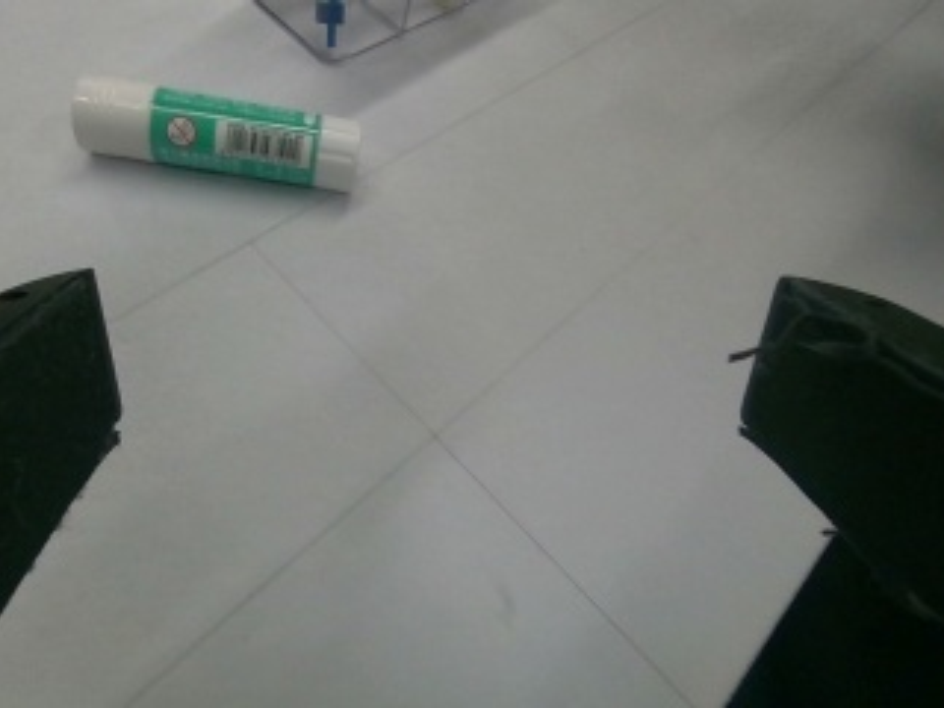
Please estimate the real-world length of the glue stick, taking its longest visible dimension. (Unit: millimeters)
About 96 mm.

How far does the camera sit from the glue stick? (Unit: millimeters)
About 212 mm.

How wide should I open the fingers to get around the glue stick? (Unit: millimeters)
About 23 mm.

